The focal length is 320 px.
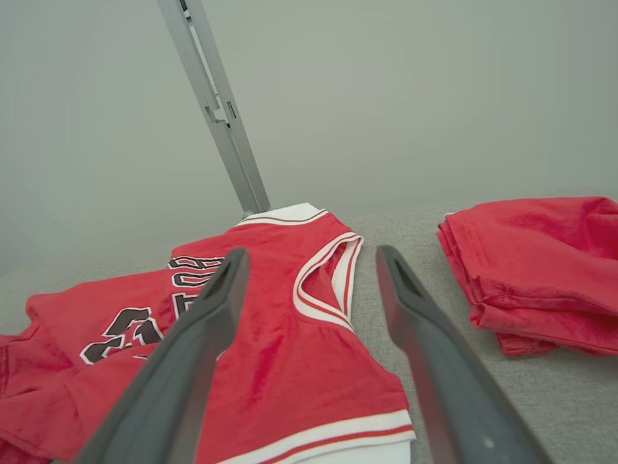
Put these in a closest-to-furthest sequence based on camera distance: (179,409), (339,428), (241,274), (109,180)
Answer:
(179,409) < (241,274) < (339,428) < (109,180)

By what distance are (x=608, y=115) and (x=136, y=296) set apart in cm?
87.7

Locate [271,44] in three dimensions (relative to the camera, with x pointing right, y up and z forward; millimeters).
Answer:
(-71, 360, 605)

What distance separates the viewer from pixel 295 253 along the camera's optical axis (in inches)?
14.26

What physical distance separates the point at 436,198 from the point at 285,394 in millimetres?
635

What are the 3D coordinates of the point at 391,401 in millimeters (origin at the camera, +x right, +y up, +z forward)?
(52, -108, 202)

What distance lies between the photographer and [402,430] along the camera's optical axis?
0.622ft

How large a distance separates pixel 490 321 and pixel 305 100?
0.57 m

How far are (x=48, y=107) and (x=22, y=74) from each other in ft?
0.27

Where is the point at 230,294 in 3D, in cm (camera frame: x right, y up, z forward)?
(-2.2, -1.8, 8.8)

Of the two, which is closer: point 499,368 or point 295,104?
point 499,368

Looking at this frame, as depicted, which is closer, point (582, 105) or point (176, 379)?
point (176, 379)

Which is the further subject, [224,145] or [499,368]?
[224,145]

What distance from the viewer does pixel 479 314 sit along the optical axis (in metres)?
0.21

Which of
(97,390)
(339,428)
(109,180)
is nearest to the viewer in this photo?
(339,428)

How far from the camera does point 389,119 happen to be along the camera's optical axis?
0.66m

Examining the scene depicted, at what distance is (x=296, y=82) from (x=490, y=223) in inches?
19.85

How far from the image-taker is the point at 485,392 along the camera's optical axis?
0.204 feet

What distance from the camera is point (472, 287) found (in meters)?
0.23

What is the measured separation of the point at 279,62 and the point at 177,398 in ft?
2.20

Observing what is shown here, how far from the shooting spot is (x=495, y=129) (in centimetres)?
64.9

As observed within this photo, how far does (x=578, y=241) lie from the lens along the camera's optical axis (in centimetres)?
26.4

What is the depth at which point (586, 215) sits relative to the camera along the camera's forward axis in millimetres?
271
